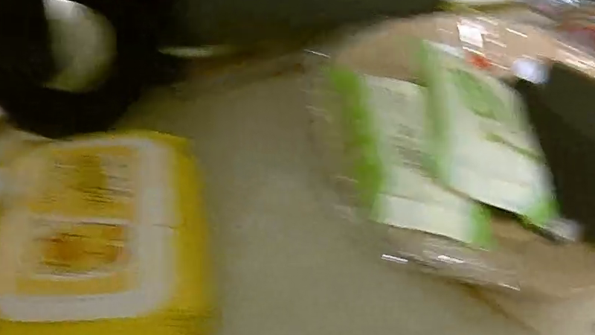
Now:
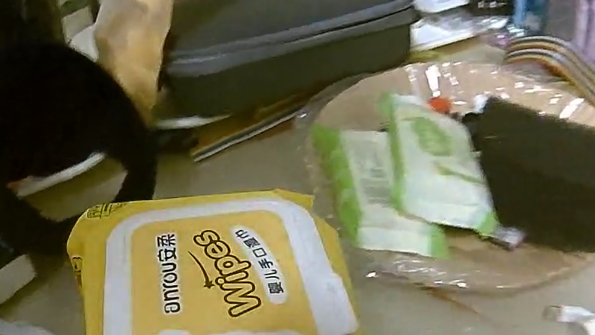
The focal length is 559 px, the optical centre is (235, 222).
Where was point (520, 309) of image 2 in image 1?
[568, 321]
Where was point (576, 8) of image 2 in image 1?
out of view
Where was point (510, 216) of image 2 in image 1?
[568, 204]
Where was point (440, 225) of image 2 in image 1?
[483, 205]
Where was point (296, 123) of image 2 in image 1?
[308, 63]
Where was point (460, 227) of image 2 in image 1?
[507, 210]
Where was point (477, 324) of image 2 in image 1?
out of view
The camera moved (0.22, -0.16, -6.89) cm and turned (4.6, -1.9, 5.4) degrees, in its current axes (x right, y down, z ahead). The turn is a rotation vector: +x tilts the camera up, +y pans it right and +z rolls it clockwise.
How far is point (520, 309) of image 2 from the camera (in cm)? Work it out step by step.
Same point in image 1: (568, 321)
Lens distortion: too large to triangulate
Depth ≈ 26.7 cm
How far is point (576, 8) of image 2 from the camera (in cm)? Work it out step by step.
Same point in image 1: out of view, so can't triangulate
Depth ≈ 43.3 cm
